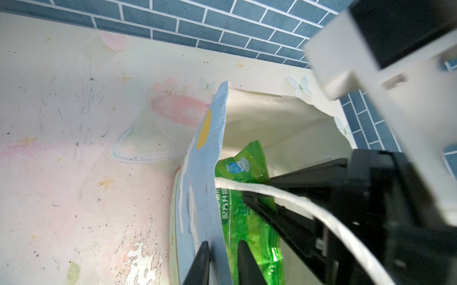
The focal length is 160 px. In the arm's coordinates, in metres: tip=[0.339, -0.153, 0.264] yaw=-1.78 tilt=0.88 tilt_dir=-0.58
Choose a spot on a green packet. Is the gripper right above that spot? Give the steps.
Green packet: pixel (264, 250)
Where the gripper would land: (171, 221)
Offset right in the picture ≈ 0.040 m
Offset up in the picture ≈ -0.009 m
Picture right, in the arm's axes = (cos(yaw), sin(yaw)) = (cos(-1.78), sin(-1.78)) = (-0.208, -0.978)
Picture up, in the arm's axes = (-sin(yaw), cos(yaw)) = (0.978, -0.208)
Move = offset right × picture right + offset up × picture up = 0.040 × (-0.208, -0.978) + (-0.009) × (0.978, -0.208) = (-0.017, -0.037) m
Target = tip + move = (0.339, -0.153) + (-0.017, -0.037) = (0.322, -0.190) m
Length of the move = √((-0.017)² + (-0.037)²) = 0.041 m
Lined up (within 0.02 m)? 0.041 ≥ 0.02, so no
